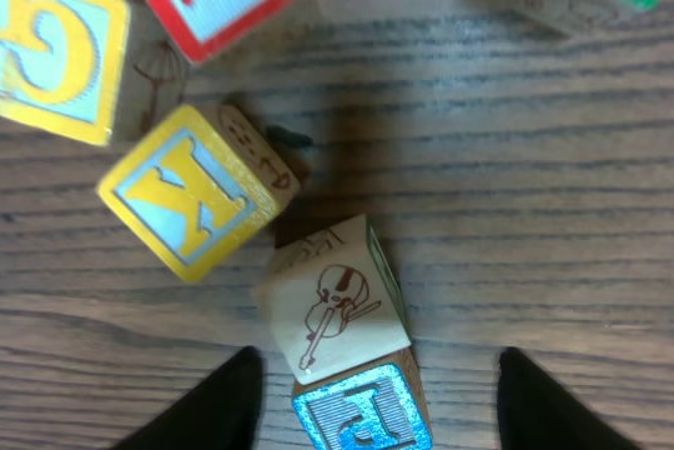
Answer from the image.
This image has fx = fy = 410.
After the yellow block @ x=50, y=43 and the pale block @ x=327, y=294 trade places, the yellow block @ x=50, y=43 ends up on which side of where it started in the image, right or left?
right
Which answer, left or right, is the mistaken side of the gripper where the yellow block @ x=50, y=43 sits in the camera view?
right
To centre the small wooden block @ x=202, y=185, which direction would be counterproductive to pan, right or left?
right
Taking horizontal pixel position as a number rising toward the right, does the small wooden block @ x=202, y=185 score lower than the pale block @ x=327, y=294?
yes
